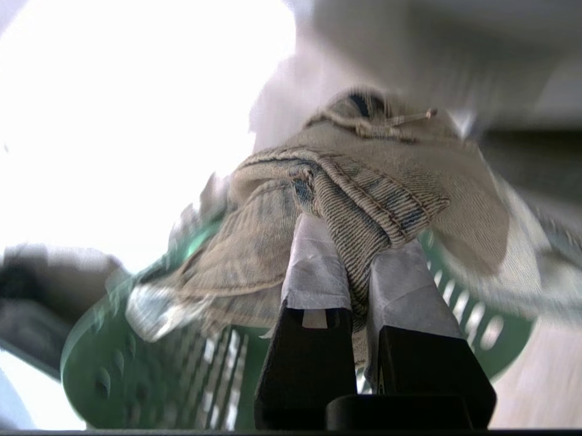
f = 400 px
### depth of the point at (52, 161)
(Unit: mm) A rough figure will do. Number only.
586

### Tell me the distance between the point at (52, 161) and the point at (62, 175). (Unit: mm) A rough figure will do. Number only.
23

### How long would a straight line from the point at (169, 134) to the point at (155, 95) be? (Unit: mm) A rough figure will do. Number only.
55

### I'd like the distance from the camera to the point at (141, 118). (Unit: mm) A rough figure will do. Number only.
570

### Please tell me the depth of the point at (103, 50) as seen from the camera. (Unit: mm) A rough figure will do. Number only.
552

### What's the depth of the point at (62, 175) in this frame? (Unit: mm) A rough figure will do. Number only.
591

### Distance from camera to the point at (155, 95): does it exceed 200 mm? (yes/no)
Yes.

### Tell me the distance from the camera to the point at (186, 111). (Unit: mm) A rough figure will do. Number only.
565

